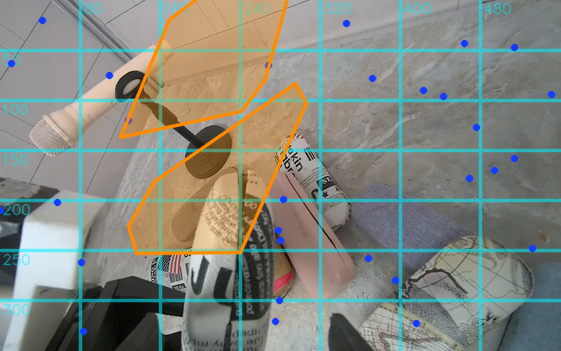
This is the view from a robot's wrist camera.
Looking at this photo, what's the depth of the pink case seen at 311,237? 12.8 inches.
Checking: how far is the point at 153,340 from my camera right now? 3.1 inches.
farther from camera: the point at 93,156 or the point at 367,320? The point at 93,156.
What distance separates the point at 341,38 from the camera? 20.2 inches.
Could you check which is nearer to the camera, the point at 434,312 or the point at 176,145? The point at 434,312.
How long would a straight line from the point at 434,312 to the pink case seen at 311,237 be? 5.1 inches.
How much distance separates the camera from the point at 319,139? 17.7 inches.
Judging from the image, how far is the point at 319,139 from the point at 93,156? 24.2 inches.
